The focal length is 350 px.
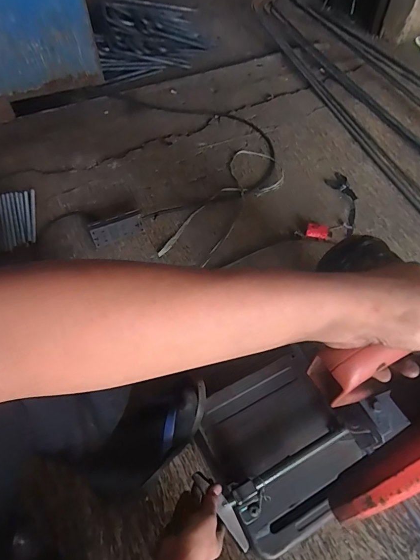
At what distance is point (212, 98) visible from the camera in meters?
1.293

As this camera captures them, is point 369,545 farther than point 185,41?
No

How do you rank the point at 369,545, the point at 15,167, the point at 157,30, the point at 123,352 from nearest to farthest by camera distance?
1. the point at 123,352
2. the point at 369,545
3. the point at 15,167
4. the point at 157,30

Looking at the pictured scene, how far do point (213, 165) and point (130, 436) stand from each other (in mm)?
779

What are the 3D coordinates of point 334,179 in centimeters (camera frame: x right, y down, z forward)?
(36.5, -29.4, 103.5)

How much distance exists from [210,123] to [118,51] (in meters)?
0.450

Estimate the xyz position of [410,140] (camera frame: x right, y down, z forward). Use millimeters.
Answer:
(640, -448, 1132)

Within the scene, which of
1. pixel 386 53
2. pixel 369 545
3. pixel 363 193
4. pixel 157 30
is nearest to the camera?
pixel 369 545

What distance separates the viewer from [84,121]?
1216mm

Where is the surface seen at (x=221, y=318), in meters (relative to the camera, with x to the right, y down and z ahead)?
(0.007, 0.022, 0.209)

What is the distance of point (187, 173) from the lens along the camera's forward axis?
1040mm

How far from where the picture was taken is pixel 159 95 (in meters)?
1.276

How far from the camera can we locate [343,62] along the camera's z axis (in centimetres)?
139.7

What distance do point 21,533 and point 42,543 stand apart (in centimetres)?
3.7

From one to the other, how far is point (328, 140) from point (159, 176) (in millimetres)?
558

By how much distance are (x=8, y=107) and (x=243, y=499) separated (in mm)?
1335

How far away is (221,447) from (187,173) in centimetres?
74.7

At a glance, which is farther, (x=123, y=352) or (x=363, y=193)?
(x=363, y=193)

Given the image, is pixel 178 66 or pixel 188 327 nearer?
pixel 188 327

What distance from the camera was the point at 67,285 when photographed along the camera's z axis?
0.191 meters

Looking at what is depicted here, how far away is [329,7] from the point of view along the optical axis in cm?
169.7

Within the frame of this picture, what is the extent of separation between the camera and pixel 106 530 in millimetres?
595

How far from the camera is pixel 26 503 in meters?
0.584
